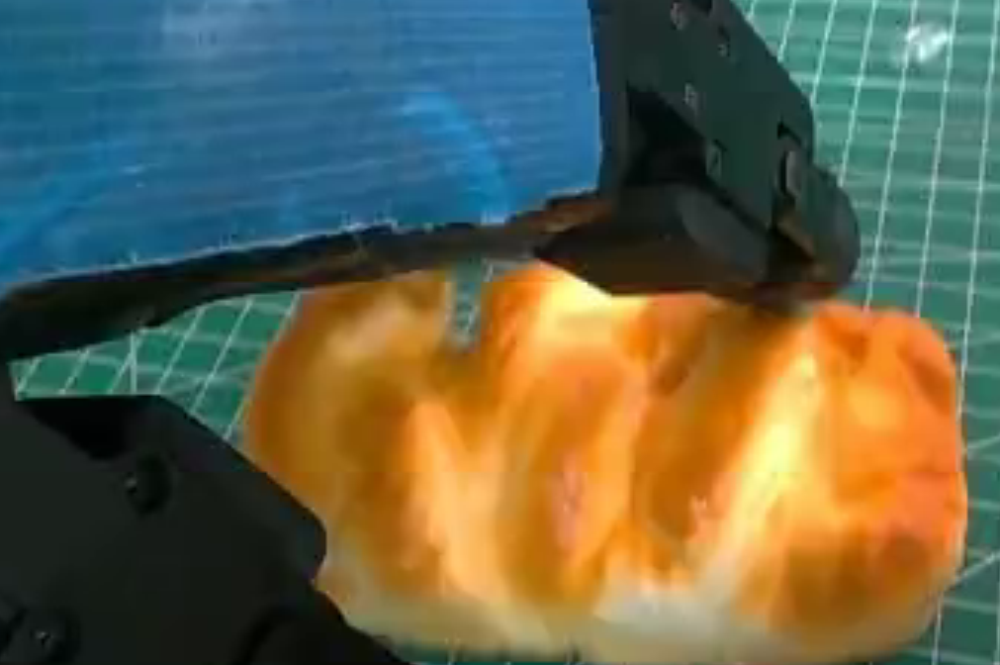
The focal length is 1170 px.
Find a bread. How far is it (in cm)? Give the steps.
Pixel: (642, 482)
Edge pixels: (246, 436), (967, 502)
Apparent span = sqrt((967 - 246)^2 + (502 - 436)^2) = 724 px
Actual span ≈ 10.3 cm
Depth = focal length * actual span / apparent span = 1170 * 10.3 / 724 = 16.6 cm
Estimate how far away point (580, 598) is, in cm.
15.7
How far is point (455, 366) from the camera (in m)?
0.168
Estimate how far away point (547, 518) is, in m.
0.158
